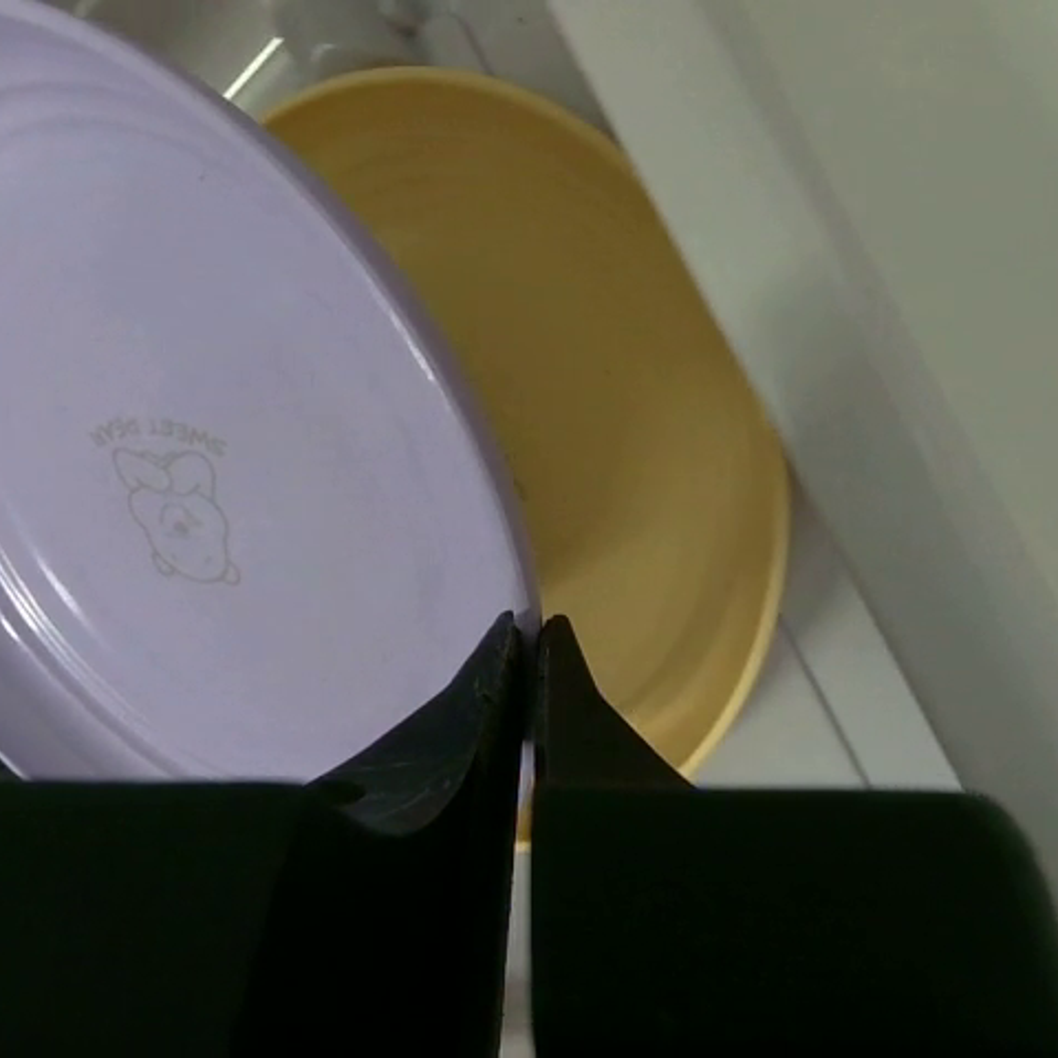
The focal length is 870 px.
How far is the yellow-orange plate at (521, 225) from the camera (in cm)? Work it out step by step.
True span ≈ 15.4 cm
Edges: (403, 68), (753, 678)
Apparent span = sqrt((753 - 403)^2 + (678 - 68)^2) = 703 px
Distance = focal length * true span / apparent span = 870 * 15.4 / 703 = 19.1 cm
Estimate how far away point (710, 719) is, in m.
0.192
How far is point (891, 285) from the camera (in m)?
0.185
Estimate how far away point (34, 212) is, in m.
0.165
